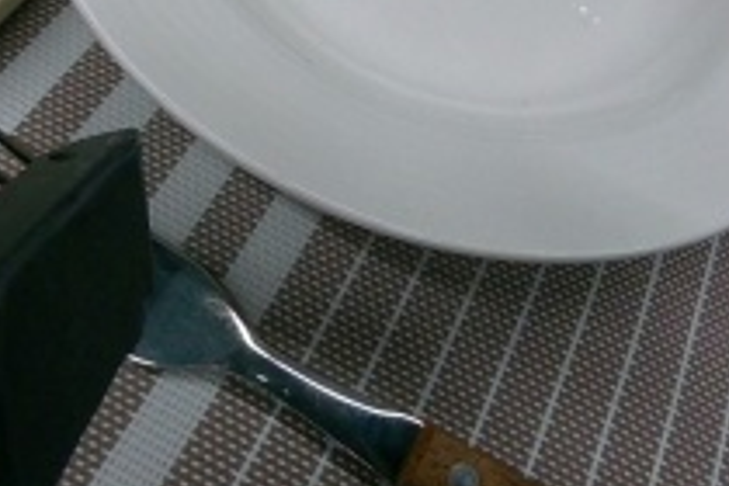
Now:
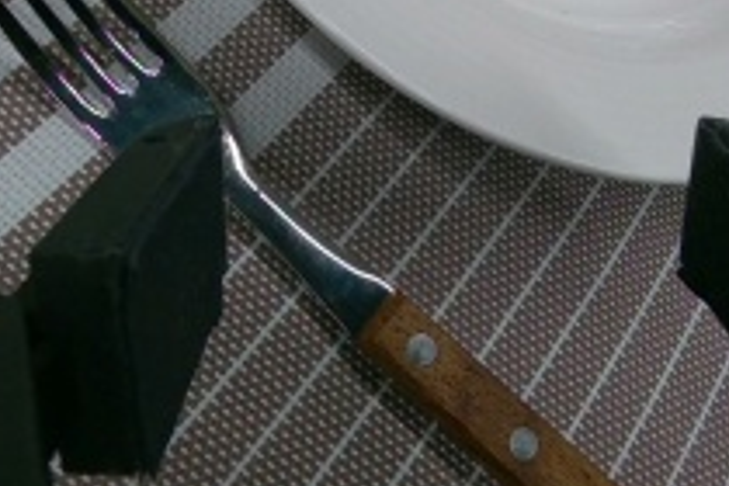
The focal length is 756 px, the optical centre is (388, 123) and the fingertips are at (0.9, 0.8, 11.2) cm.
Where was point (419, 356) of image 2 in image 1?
out of view
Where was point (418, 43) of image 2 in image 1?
[383, 179]
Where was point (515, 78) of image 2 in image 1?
[488, 186]
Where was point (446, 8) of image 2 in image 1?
[404, 137]
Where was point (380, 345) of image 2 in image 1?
out of view
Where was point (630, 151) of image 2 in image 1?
[620, 228]
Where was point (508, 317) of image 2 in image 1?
[546, 421]
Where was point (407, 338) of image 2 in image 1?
[446, 471]
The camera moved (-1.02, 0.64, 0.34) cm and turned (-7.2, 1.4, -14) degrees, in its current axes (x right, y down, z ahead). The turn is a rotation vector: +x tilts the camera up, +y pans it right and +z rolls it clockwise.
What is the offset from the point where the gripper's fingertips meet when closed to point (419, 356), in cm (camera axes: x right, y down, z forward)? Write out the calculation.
Match in image 1: out of view, so can't triangulate
Depth by eye ≈ 14.3 cm
Right of the camera = (x - centre x) * depth / focal length = (419 - 388) * 14.3 / 756 = 0.6 cm
Down from the camera = (y - centre y) * depth / focal length = (356 - 123) * 14.3 / 756 = 4.4 cm
From the fingertips = (right, down, depth) - fingertips = (0.6, 4.4, 14.3) - (0.9, 0.8, 11.2) = (-0.3, 3.6, 3.1) cm
If I closed now, would that point be between the fingertips? no
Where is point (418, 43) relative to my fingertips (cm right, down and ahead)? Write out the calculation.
Match in image 1: (383, 179)
Lens distortion: small
Without the rotation = (383, 179) rotated by (7.2, -1.4, 14) degrees = (363, 80)
Parallax in x = 363 - 418 = -55 px
Pixels from centre = 363 - 388 = -25 px
Depth = (focal length * move right - pixels from centre * move ahead) / parallax = (756 * (-1.02) - (-25) * 0.34) / (-55) = (-771.12 - (-8.5)) / (-55) = -762.62 / (-55) = 13.9 cm
Right of the camera = (x - centre x) * depth / focal length = (418 - 388) * 13.9 / 756 = 0.6 cm
Down from the camera = (y - centre y) * depth / focal length = (43 - 123) * 13.9 / 756 = -1.5 cm
From the fingertips = (right, down, depth) - fingertips = (0.6, -1.5, 13.9) - (0.9, 0.8, 11.2) = (-0.3, -2.3, 2.7) cm
If I closed now, would that point be between the fingertips? no
